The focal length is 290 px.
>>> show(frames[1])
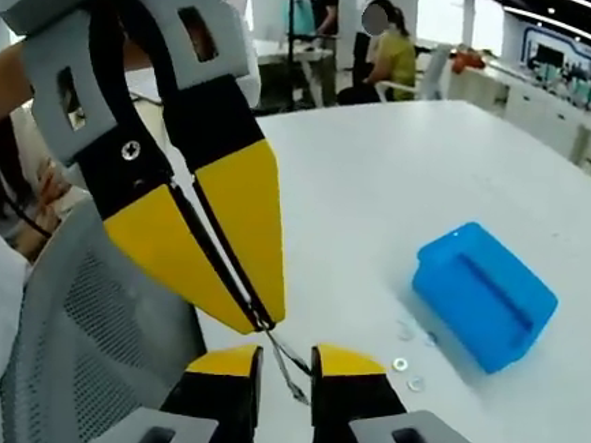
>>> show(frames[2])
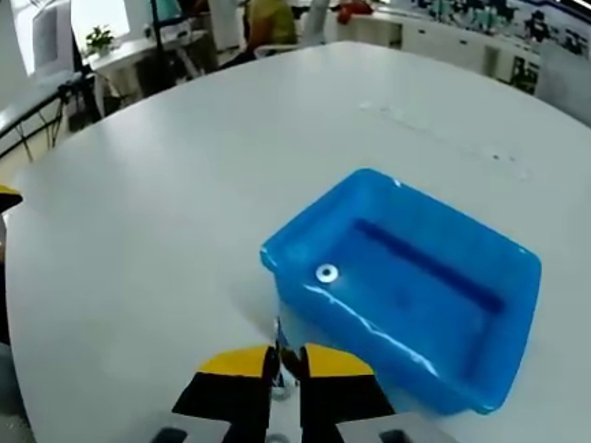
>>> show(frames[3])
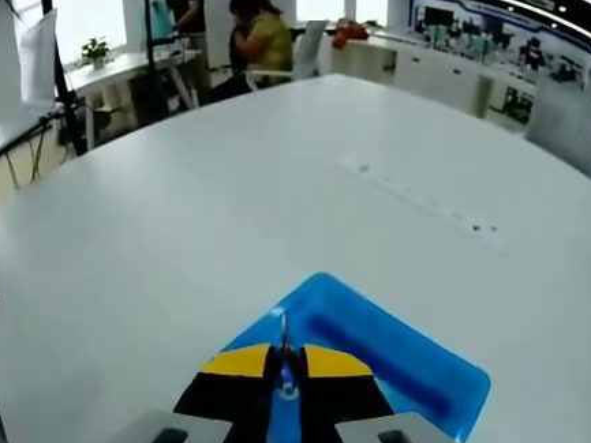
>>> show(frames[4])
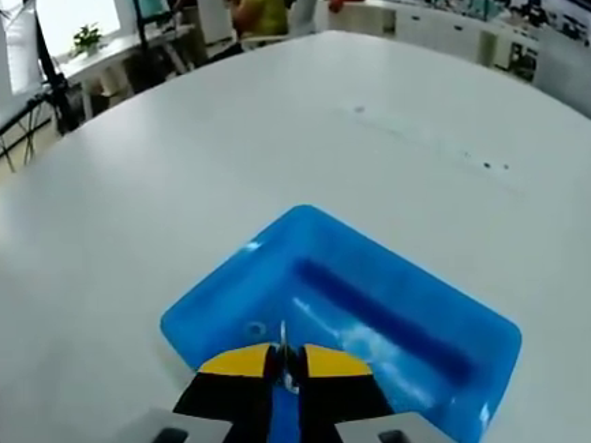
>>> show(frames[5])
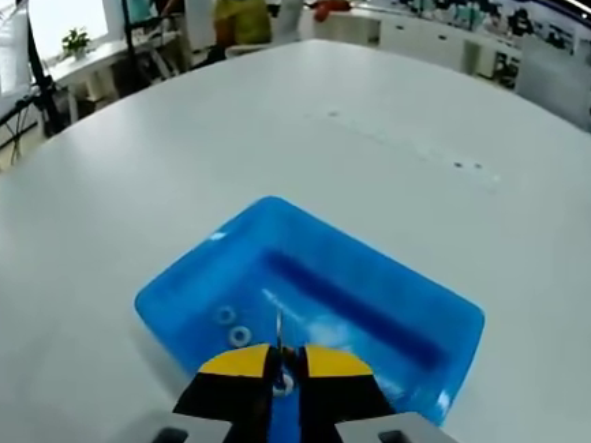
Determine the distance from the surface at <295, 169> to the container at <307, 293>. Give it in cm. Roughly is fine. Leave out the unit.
16

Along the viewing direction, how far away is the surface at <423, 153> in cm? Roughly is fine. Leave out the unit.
34

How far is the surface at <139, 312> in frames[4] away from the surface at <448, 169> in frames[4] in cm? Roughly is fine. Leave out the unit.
34

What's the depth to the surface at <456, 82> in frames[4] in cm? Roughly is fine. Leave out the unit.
50

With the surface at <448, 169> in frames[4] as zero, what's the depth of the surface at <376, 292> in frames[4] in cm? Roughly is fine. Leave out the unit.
-12

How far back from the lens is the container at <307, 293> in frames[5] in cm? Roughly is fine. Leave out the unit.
20

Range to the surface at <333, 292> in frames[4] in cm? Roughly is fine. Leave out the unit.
20

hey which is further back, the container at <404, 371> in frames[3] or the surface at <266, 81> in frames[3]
surface at <266, 81> in frames[3]

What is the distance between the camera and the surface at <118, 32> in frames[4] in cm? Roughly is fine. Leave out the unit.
284

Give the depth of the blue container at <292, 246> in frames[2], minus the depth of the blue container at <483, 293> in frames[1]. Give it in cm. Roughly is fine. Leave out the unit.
-11

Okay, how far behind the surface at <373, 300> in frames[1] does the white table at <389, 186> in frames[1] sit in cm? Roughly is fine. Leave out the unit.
18

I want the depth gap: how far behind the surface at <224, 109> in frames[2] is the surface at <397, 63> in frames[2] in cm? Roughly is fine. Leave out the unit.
22

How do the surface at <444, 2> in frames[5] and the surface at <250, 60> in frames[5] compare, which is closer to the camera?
surface at <250, 60> in frames[5]

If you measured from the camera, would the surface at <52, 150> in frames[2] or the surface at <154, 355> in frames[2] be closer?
surface at <154, 355> in frames[2]

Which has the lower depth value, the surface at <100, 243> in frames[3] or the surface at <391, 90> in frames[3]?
surface at <100, 243> in frames[3]

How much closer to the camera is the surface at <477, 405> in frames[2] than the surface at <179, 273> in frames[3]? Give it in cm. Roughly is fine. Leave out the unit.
19

